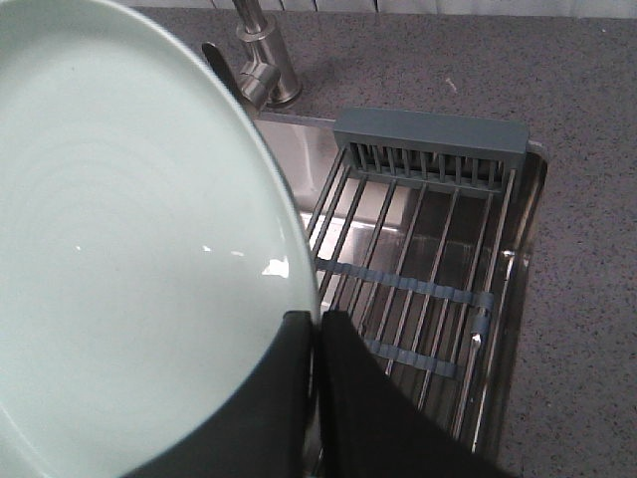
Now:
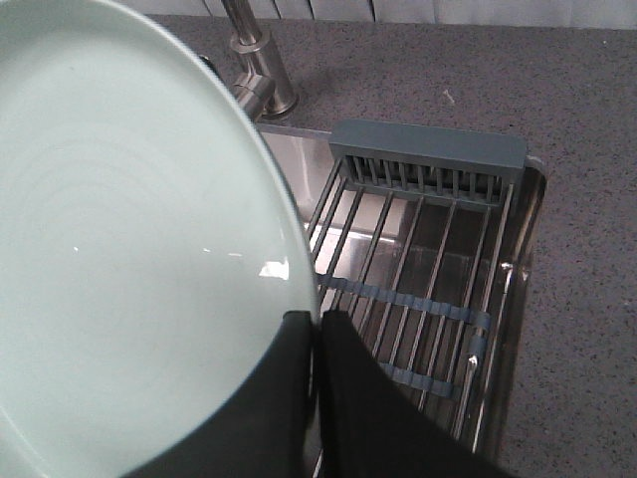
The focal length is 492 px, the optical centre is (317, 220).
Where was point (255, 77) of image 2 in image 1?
[260, 65]
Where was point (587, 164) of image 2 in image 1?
[588, 149]
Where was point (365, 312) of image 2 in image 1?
[370, 295]
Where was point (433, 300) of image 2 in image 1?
[436, 283]
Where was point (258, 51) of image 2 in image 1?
[263, 39]
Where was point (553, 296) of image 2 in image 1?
[555, 275]
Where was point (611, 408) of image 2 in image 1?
[612, 382]
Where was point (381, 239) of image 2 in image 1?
[384, 228]
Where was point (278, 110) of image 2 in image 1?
[282, 99]
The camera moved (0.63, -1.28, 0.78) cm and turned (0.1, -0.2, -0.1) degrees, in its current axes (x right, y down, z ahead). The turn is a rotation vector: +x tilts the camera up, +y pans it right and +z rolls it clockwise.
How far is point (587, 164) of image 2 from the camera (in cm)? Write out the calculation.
In image 1: (588, 149)
Lens distortion: small
Corrected for the turn = (588, 149) rotated by (-0.1, 0.2, 0.1) degrees = (590, 150)
Shift in y = 150 - 164 = -14 px
Pixels from centre = 150 - 220 = -70 px
Depth = (focal length * move down - pixels from centre * move ahead) / shift = (492 * (-1.28) - (-70) * 0.78) / (-14) = (-629.76 - (-54.6)) / (-14) = -575.16 / (-14) = 41.1 cm
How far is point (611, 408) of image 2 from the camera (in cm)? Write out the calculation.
In image 1: (612, 382)
Lens distortion: small
Corrected for the turn = (612, 382) rotated by (-0.1, 0.2, 0.1) degrees = (614, 384)
Shift in y = 384 - 408 = -24 px
Pixels from centre = 384 - 220 = 164 px
Depth = (focal length * move down - pixels from centre * move ahead) / shift = (492 * (-1.28) - 164 * 0.78) / (-24) = (-629.76 - 127.92) / (-24) = -757.68 / (-24) = 31.6 cm
